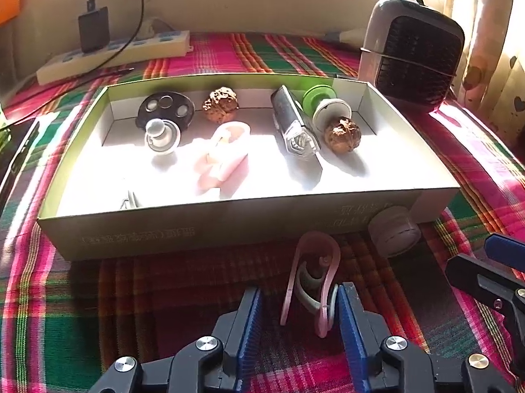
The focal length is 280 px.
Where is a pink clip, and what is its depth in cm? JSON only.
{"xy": [312, 279], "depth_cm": 13.0}
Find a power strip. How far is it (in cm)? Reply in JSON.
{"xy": [141, 50], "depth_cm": 28.6}
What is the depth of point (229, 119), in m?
0.204
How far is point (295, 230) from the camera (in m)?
0.144
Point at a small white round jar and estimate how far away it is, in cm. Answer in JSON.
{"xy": [393, 236], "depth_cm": 14.1}
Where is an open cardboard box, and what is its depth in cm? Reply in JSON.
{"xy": [232, 225], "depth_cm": 12.7}
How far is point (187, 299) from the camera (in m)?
0.121
